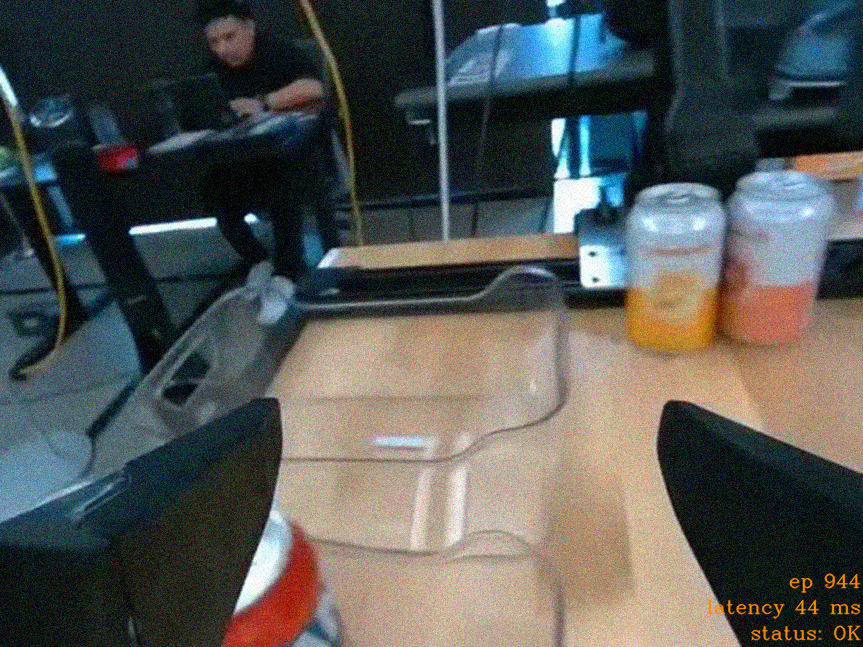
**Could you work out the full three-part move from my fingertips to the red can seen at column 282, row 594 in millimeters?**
51 mm to the left, 100 mm down, 61 mm forward

